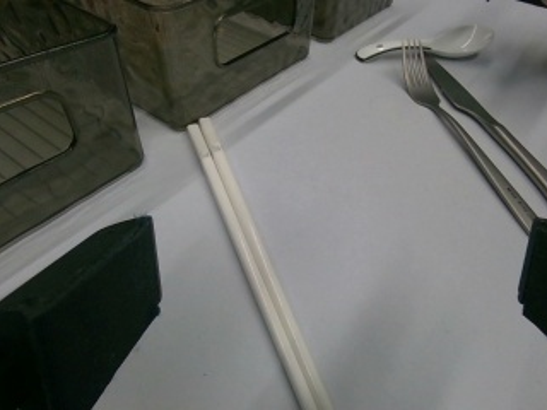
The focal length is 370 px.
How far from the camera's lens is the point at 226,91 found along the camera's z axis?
0.833 feet

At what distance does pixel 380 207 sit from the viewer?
20.7cm

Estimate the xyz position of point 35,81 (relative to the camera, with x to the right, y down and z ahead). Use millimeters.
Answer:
(-93, -49, 153)

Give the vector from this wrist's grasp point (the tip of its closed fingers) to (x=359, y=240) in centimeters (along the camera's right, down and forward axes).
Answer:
(2.6, 1.2, 8.1)

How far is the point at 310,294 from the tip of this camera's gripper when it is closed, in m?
0.069

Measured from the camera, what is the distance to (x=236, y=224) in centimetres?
19.6

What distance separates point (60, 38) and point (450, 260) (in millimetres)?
237

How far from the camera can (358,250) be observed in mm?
188

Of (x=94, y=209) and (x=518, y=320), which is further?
(x=94, y=209)

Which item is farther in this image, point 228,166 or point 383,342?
point 228,166

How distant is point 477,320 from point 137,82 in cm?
23.1

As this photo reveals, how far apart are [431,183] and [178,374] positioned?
0.173 meters

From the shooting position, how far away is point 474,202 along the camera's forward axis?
8.36 inches

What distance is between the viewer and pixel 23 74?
14.9cm

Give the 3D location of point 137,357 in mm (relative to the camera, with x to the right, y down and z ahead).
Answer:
(-54, 61, 151)

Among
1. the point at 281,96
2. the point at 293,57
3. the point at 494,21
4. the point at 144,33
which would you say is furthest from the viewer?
the point at 494,21

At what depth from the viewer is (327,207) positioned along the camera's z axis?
206 millimetres

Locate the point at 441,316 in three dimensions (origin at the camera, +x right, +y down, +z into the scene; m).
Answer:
(0.078, 0.052, 0.165)

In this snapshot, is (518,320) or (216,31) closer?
(518,320)

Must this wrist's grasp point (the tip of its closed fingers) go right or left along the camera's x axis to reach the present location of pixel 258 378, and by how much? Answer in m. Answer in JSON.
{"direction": "left", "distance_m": 0.026}

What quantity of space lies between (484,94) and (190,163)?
24.3 centimetres

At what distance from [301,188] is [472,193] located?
0.345ft

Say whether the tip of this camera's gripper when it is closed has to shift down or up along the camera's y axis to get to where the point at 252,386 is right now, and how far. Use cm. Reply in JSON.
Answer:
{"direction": "down", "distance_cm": 6.4}

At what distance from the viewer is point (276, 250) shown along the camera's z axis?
0.612ft

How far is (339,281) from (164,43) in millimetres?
152

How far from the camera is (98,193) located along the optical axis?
0.207 m

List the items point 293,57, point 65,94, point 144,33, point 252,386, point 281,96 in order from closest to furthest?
point 252,386
point 65,94
point 144,33
point 281,96
point 293,57
